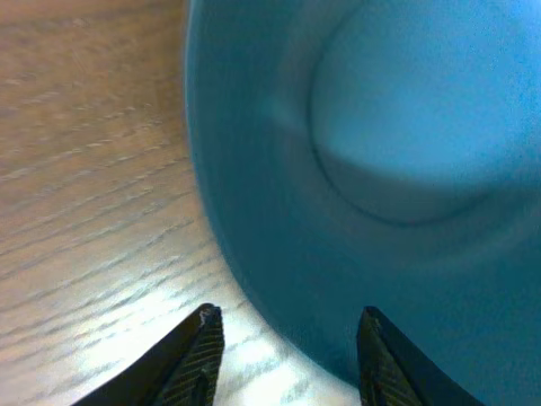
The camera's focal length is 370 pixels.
Distance of the point at <524, 24> from the lens?
1) 94 millimeters
2) 137 millimeters
2) 137 millimeters
Of the two, the point at <540, 290> and the point at <454, 152>, which is closest to the camera?
1) the point at <540, 290>
2) the point at <454, 152>
1) the point at <540, 290>
Please determine whether the point at <499, 382> is closer to the camera than the point at <126, 168>.
1) Yes
2) No
1) Yes
